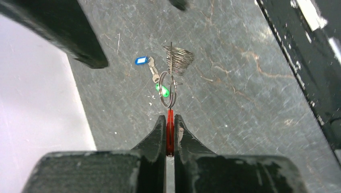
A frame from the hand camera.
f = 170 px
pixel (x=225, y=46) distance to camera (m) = 0.384
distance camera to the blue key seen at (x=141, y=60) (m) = 0.513
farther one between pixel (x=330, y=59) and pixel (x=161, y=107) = pixel (x=161, y=107)
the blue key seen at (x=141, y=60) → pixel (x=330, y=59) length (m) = 0.424
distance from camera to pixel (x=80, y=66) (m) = 0.704
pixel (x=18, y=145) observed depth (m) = 0.549
